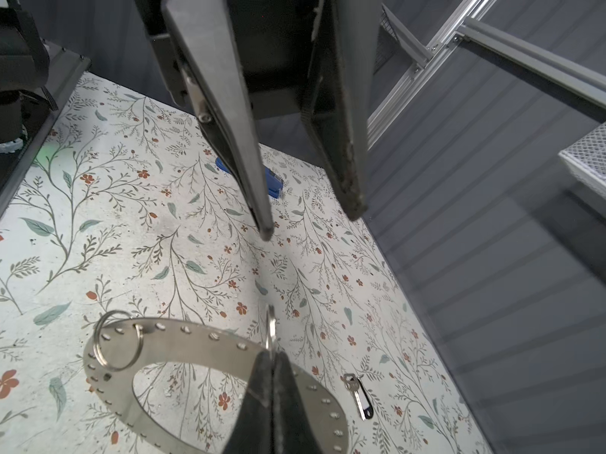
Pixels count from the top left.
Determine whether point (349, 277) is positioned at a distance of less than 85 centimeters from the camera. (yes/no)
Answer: yes
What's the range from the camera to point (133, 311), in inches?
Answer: It's 10.3 inches away.
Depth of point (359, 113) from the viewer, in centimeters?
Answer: Close to 9.3 centimeters.
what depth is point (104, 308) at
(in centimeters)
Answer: About 24.7 centimeters from the camera.
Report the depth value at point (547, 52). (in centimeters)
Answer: Somewhere near 52.6 centimeters.
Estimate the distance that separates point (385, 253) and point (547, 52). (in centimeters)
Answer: About 48.9 centimeters apart.
